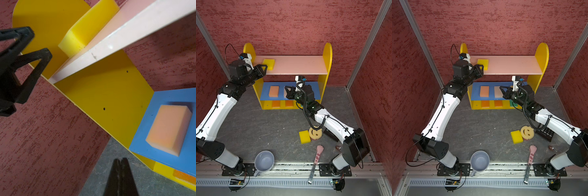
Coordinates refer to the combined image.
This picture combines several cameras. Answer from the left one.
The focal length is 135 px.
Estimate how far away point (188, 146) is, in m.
0.275
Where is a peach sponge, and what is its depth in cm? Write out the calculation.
Position in the image: (170, 128)
Endpoints: (161, 150), (178, 105)
Span in pixels = sqrt((178 - 161)^2 + (150 - 105)^2) = 48 px
True span: about 10.4 cm
Depth = focal length * true span / span in pixels = 135 * 10.4 / 48 = 29.2 cm
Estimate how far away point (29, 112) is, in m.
0.565
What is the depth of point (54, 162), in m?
0.607
